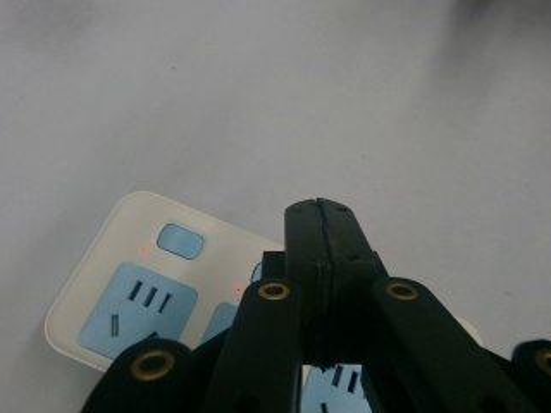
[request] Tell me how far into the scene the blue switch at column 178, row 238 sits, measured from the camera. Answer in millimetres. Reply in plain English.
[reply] About 158 mm.
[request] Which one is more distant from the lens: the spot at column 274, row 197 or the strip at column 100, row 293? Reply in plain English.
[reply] The spot at column 274, row 197 is further.
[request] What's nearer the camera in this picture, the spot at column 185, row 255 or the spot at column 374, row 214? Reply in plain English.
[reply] That would be the spot at column 185, row 255.
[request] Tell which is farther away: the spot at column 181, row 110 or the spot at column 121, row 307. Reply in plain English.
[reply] That would be the spot at column 181, row 110.
